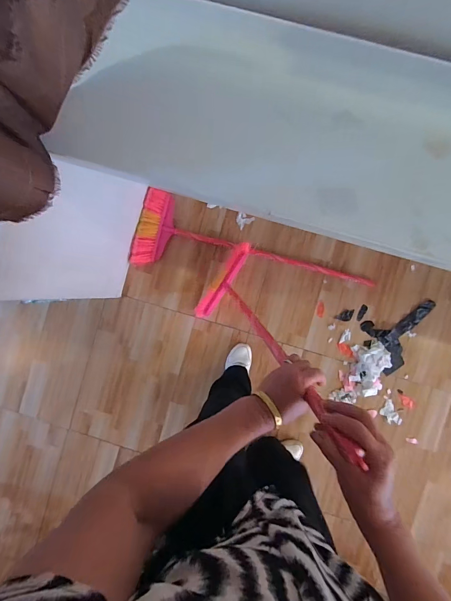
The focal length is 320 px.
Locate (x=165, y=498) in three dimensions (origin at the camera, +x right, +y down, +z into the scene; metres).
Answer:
(-0.068, 0.223, 0.358)

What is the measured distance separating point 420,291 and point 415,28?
2.682 ft

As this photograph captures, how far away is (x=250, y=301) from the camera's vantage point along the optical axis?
3.937ft

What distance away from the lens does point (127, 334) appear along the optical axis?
48.79 inches

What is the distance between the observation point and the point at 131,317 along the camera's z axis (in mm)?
1237

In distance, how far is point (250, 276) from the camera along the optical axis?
119.7cm

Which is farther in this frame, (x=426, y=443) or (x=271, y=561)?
(x=426, y=443)

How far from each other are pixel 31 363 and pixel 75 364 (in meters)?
0.17

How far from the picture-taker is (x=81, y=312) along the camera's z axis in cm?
123.8

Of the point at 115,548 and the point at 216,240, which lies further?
the point at 216,240

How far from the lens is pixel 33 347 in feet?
4.08

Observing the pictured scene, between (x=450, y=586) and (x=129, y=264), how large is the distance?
5.928ft

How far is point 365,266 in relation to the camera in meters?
1.19

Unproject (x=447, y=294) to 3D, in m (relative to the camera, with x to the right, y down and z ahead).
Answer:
(0.832, -0.023, 1.191)

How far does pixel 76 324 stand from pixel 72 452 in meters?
0.49

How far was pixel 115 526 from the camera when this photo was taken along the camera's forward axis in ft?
1.04

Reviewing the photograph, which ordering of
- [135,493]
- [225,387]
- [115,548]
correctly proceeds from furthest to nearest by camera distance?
[225,387], [135,493], [115,548]

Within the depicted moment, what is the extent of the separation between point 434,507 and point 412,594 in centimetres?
116.8

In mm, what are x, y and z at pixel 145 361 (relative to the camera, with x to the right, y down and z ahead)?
(-313, 239, 1238)

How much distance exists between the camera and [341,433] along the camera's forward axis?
1.227ft

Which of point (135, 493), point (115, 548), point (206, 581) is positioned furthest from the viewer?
point (135, 493)

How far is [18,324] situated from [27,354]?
12.4cm

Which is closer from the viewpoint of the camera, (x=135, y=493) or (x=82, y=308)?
(x=135, y=493)
